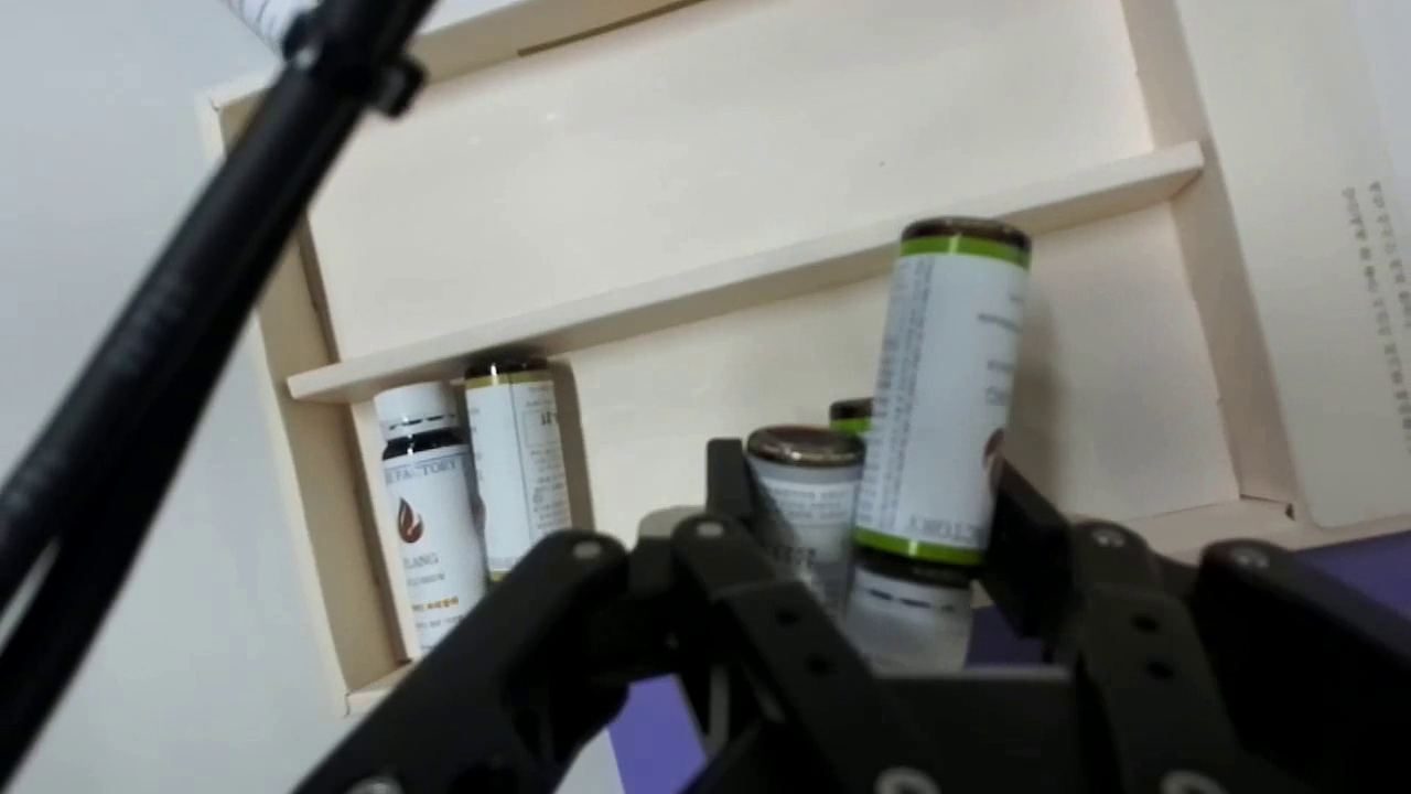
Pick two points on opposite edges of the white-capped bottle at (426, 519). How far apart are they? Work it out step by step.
True span ≈ 2.1 cm
Edges: (396, 525), (474, 510)
Span in pixels = √((474 - 396)² + (525 - 510)²) = 79 px
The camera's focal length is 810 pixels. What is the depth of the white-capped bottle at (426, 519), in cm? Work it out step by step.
Distance = focal length · true span / span in pixels = 810 · 2.1 / 79 = 21.5 cm
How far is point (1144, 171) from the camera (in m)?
0.193
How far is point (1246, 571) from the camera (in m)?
0.115
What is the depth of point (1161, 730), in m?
0.076
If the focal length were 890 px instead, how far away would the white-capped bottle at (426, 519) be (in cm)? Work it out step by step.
Distance = focal length · true span / span in pixels = 890 · 2.1 / 79 = 23.7 cm
